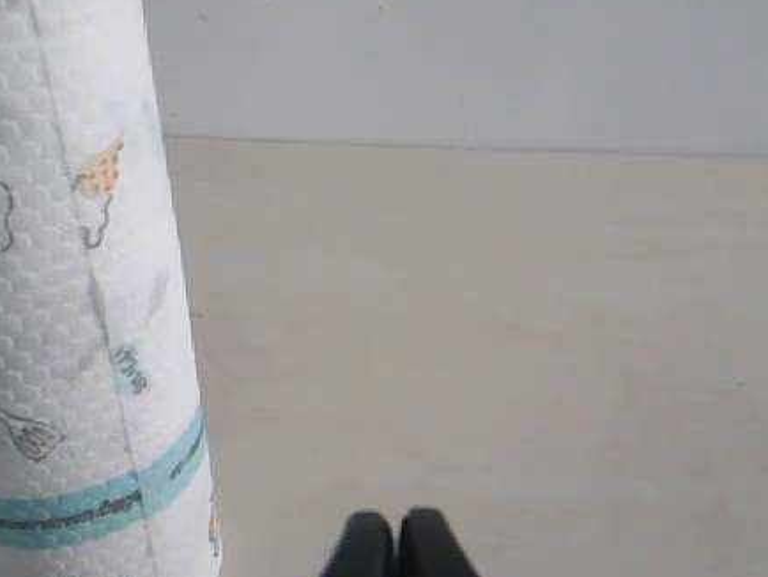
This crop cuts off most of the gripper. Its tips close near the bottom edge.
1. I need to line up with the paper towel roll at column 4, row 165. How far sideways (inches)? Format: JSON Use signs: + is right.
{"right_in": -3.5}
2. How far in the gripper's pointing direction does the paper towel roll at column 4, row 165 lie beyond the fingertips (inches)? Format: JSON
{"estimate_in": 3.9}
